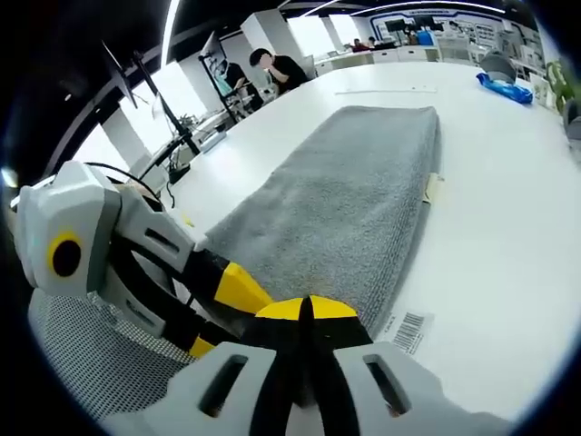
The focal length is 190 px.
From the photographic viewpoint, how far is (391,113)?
0.24 m

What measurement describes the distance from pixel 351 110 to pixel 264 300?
306mm

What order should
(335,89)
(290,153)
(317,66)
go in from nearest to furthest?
(290,153), (335,89), (317,66)

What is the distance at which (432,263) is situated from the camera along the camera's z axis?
10.5 centimetres

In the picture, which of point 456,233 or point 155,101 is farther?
point 155,101

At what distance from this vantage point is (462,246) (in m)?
0.10

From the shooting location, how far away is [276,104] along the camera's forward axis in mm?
713

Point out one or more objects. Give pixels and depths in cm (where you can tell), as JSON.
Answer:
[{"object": "chair", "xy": [92, 362]}, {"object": "white table", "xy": [490, 227]}, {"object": "grey towel", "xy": [363, 182], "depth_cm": 16.7}, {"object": "barcode label", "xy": [408, 331], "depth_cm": 8.4}]

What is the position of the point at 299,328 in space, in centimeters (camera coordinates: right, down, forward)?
(-0.1, 5.1, 7.3)

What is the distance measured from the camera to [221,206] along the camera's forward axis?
0.28m

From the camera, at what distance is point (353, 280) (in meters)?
0.11

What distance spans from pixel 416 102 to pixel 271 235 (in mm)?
353

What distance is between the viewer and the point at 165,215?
0.09 m

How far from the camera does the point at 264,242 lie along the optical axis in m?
0.17

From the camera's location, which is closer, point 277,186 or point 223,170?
point 277,186

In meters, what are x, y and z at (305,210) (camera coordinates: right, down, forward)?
(0.005, -0.001, 0.173)

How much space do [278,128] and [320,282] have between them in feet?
1.31
